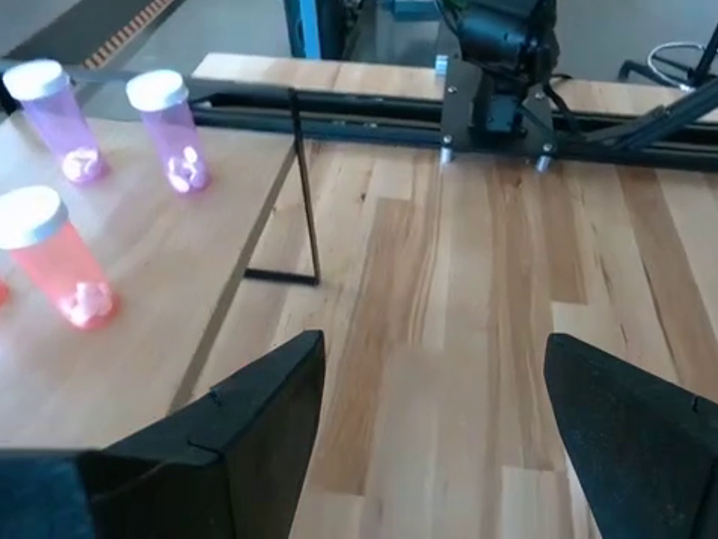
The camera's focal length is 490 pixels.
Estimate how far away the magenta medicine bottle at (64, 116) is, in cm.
25.6
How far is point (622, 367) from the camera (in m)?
0.086
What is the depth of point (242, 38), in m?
2.538
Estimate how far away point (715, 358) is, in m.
0.382
